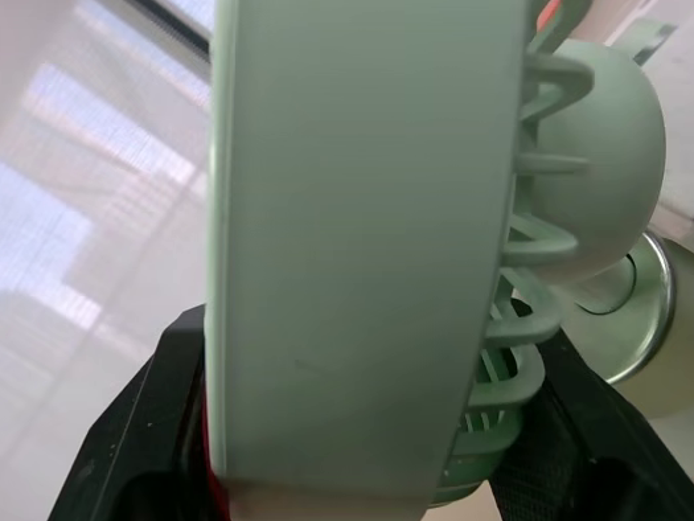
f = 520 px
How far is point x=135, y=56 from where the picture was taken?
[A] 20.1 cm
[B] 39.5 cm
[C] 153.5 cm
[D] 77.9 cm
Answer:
D
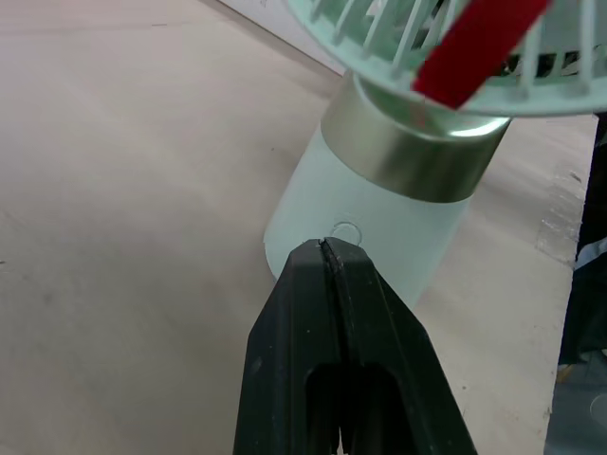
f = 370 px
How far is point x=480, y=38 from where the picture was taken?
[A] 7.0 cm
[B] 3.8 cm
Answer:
A
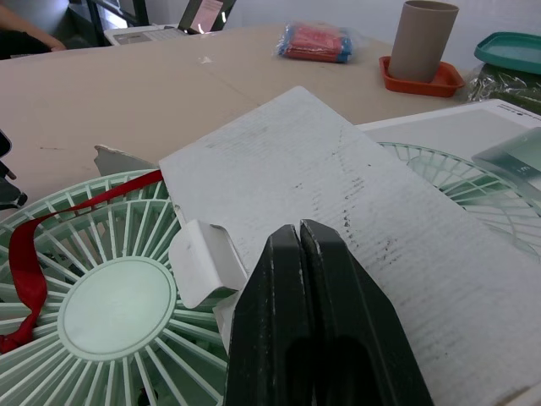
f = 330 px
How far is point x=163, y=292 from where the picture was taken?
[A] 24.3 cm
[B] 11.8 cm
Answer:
B
